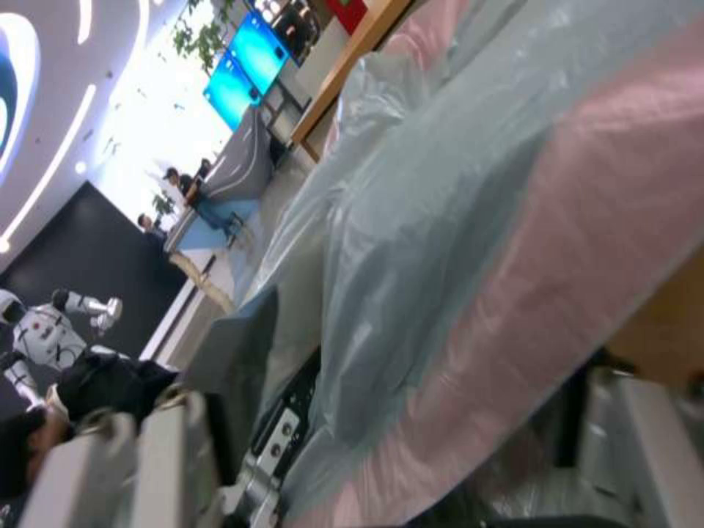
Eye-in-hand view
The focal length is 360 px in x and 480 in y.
Camera distance of point column 247, row 200, in centimeters? Answer: 489cm.
If I drew a straight line from point column 247, row 200 to point column 383, row 32, how long would it be, in centimeters? Answer: 478cm.
i need the depth for point column 224, row 193
Use centimeters. Answer: 476cm.
Please tell me the depth of point column 383, row 32 as seen from the camera. Use centimeters. Answer: 37cm.
